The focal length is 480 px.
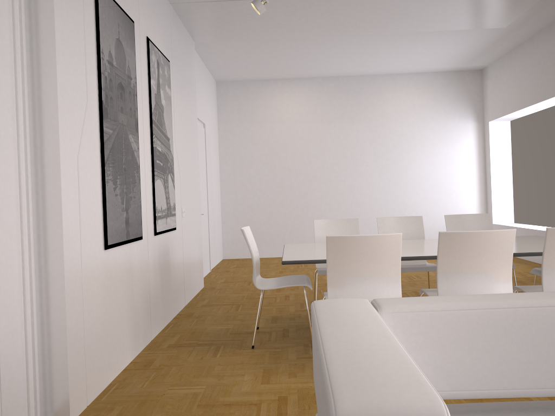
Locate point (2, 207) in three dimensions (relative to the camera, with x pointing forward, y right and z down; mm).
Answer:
(2332, -1332, 45)

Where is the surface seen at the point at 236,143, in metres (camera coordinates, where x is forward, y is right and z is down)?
(9.47, -0.81, -1.08)

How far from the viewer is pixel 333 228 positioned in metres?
5.03

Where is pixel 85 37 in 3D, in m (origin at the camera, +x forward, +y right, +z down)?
(2.98, -1.19, -0.99)

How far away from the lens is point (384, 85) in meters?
9.38

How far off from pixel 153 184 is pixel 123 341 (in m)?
1.44

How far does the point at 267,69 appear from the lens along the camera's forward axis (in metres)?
8.67

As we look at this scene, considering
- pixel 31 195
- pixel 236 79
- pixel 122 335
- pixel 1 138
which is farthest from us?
pixel 236 79

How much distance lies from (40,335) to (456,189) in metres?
8.30

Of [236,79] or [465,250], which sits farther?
[236,79]

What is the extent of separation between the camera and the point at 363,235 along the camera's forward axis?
2959 mm

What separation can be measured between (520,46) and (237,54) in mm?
4566

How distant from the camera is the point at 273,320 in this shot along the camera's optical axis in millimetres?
4606

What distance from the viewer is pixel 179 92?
5482mm

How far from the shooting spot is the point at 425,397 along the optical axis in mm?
765

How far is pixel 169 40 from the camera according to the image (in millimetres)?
5118

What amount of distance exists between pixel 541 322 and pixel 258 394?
1952 mm

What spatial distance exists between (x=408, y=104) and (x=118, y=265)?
7.38 metres

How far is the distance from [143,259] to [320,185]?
19.2 feet

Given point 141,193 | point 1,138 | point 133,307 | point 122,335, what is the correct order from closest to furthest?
1. point 1,138
2. point 122,335
3. point 133,307
4. point 141,193

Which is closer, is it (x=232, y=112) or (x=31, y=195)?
(x=31, y=195)

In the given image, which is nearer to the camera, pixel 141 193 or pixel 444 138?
pixel 141 193

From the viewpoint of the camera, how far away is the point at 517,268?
7.01 metres
